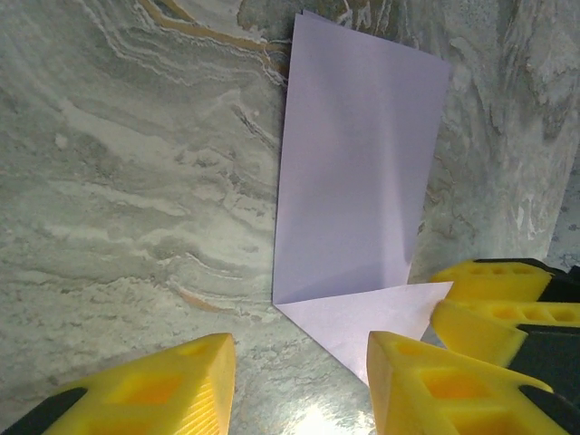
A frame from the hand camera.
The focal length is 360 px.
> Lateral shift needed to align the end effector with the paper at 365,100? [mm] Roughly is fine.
Right 27mm
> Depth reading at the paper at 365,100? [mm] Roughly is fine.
About 145mm
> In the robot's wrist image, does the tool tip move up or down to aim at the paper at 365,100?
Up
